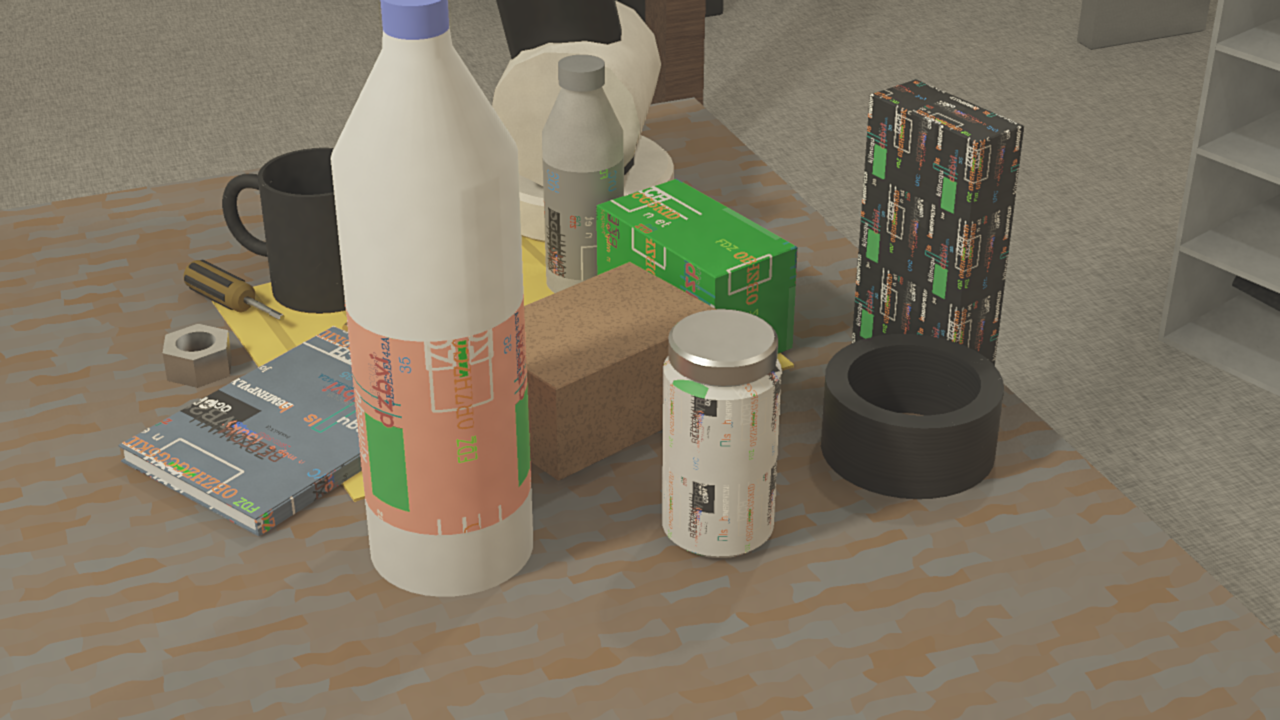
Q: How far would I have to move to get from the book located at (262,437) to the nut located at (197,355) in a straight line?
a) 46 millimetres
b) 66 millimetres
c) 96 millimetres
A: c
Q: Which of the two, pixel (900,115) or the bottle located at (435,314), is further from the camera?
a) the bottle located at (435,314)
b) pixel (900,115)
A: b
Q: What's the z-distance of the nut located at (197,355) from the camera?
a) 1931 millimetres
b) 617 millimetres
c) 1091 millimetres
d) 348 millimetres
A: c
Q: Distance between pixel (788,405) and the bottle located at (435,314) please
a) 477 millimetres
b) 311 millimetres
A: b
